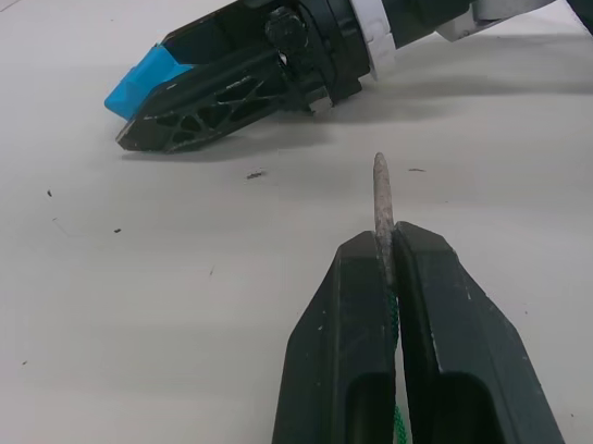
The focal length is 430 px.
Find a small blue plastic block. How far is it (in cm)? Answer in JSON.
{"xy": [158, 66], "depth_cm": 17.8}
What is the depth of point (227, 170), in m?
0.17
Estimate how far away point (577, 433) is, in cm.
9.5
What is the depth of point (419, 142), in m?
0.17
